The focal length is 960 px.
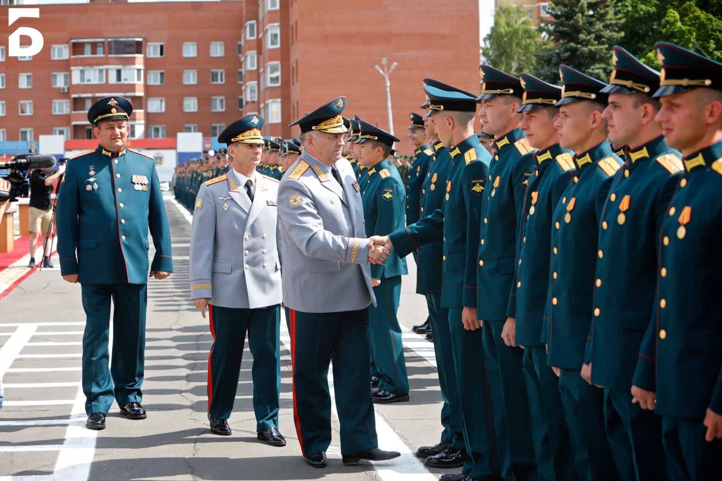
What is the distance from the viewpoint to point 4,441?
695 cm

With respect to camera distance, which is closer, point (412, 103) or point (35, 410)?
point (35, 410)

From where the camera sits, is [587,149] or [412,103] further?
[412,103]

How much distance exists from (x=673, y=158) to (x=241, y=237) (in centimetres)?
377

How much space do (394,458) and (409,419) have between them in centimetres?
108

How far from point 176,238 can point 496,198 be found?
77.4 feet

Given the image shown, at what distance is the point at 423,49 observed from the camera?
7500 cm

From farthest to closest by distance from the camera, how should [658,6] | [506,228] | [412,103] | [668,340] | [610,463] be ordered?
[412,103] > [658,6] > [506,228] > [610,463] > [668,340]

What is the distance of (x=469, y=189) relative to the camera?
5.89 metres

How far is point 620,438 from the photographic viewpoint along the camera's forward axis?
425 cm

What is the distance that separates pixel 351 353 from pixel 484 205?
1.43 metres

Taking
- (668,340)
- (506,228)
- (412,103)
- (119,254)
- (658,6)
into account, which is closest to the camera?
(668,340)

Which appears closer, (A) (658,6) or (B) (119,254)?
(B) (119,254)

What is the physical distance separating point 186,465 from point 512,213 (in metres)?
2.76

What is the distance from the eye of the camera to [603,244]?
13.8 feet

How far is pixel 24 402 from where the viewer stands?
822 cm

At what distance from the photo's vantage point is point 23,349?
10742 millimetres

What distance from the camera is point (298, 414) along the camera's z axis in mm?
6371

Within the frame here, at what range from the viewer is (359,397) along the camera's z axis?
20.8 feet

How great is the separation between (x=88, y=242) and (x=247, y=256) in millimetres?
1371

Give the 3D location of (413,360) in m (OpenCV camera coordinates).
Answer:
(0.55, 1.25, 9.98)

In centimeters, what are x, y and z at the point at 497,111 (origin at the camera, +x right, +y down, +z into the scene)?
(82, -78, 573)

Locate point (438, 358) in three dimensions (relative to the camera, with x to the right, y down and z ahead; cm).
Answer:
(56, 85, 689)
